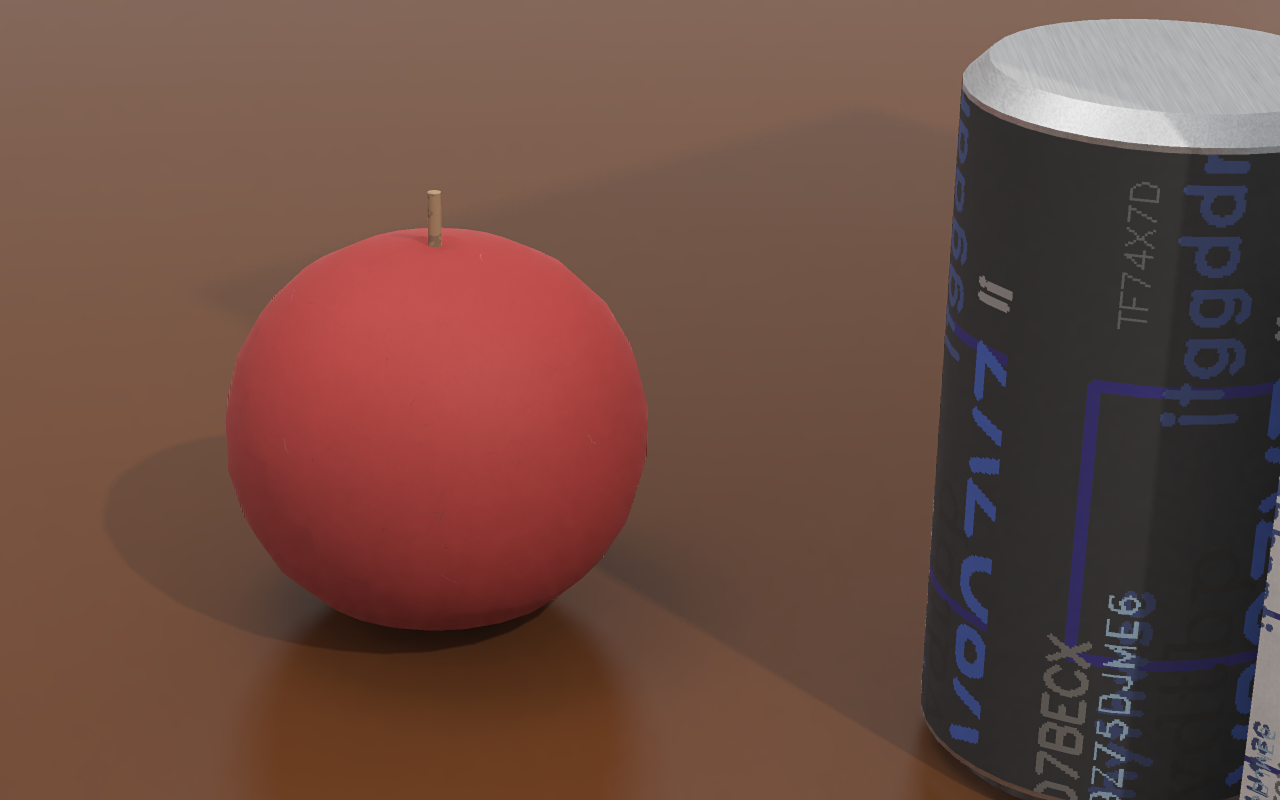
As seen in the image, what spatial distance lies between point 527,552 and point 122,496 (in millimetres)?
123

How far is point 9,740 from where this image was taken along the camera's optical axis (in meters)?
0.440

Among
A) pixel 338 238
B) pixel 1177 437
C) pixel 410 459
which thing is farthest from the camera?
pixel 338 238

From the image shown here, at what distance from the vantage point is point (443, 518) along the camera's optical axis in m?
0.442

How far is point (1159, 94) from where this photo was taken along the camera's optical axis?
0.385 meters

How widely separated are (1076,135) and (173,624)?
20.3 cm

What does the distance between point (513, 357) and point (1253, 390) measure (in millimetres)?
129

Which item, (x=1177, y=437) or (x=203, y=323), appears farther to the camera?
(x=203, y=323)

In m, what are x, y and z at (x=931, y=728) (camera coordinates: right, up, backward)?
(0.051, -0.057, -0.440)

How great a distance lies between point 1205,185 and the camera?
0.375 meters

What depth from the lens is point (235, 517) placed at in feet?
1.723

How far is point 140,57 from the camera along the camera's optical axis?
2.828ft

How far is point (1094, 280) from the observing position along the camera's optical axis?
385mm

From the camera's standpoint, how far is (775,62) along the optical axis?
869mm

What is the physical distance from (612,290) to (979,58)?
0.838ft

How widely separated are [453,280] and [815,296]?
21.7cm

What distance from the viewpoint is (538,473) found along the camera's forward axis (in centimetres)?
44.4

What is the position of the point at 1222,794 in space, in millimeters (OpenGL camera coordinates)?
(96, -65, -419)

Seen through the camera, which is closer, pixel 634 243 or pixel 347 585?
pixel 347 585

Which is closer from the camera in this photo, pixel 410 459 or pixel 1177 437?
pixel 1177 437

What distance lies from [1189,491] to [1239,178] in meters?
0.051

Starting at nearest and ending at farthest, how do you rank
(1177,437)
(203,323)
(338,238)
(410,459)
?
(1177,437) → (410,459) → (203,323) → (338,238)

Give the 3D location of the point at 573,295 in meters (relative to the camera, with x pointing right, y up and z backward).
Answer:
(-0.012, 0.019, -0.462)
